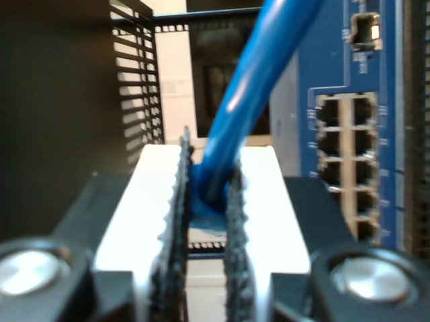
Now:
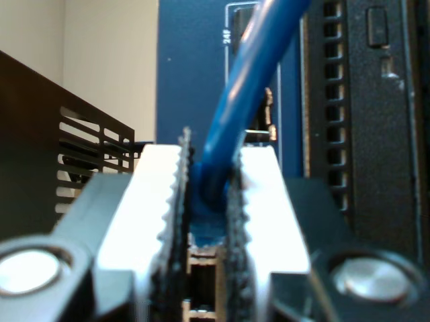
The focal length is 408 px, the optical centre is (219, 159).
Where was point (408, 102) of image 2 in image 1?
out of view
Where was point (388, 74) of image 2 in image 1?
out of view
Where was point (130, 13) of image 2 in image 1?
out of view
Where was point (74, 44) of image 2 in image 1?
out of view
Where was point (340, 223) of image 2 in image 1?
on the gripper
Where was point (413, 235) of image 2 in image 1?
out of view
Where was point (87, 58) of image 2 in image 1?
out of view
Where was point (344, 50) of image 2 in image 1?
out of view
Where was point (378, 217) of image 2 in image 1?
out of view
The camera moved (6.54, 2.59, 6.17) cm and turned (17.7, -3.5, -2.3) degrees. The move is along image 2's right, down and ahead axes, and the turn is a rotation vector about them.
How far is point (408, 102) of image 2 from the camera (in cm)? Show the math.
Match in image 1: out of view, so can't triangulate
Depth by eye ≈ 10.4 cm
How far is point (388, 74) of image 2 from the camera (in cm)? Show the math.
Match in image 1: out of view, so can't triangulate
Depth by eye ≈ 10.7 cm
